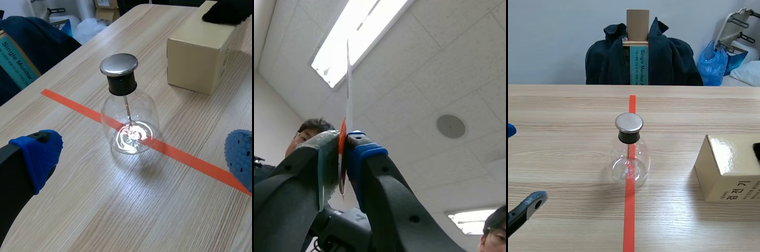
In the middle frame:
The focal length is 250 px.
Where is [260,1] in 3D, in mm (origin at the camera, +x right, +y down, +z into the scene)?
(-797, -828, 1606)

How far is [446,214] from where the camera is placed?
2.302 metres

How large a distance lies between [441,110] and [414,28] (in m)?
0.537

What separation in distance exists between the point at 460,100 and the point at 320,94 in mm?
1176

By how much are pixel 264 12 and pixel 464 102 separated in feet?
4.937

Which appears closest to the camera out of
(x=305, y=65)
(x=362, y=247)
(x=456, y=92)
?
(x=362, y=247)

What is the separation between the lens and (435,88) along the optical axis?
1.531m

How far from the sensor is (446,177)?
1.993 m

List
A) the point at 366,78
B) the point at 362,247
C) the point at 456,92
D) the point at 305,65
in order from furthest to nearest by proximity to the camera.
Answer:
the point at 305,65 → the point at 366,78 → the point at 456,92 → the point at 362,247

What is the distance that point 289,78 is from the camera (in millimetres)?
2189

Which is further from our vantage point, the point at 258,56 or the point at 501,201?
the point at 258,56

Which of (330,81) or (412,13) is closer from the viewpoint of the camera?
(412,13)

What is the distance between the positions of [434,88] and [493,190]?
2.977 ft

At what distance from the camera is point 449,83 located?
4.800 ft

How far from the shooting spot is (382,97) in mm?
1789

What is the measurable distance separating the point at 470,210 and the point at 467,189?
10.58 inches

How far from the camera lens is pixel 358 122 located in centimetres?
210.6

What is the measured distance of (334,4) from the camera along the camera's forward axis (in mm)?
1497

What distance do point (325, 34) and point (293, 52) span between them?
0.423 m

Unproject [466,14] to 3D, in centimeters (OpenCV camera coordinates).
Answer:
(40.8, -52.8, 119.4)

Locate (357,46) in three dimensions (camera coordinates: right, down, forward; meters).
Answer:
(-0.143, -0.509, 1.589)

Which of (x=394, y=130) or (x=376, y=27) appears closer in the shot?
(x=376, y=27)

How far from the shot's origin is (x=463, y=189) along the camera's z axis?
198.1cm
